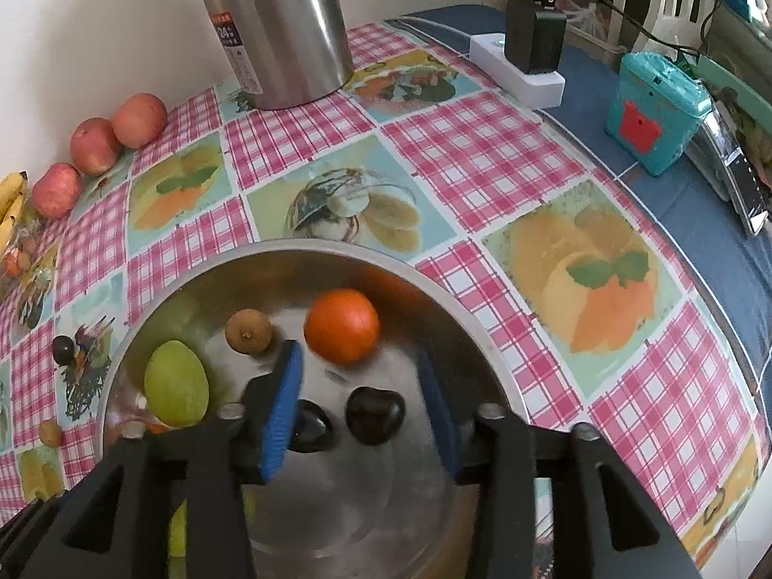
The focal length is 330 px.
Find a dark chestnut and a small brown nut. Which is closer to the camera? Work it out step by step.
Dark chestnut: pixel (375, 413), depth ≈ 13.6 cm
Small brown nut: pixel (249, 328), depth ≈ 16.8 cm
Comparison: 13.6 < 16.8
Closer: dark chestnut
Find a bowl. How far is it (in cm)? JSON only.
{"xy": [351, 518], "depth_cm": 12.9}
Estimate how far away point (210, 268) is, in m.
0.177
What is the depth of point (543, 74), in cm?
23.2
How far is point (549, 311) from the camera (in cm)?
16.4
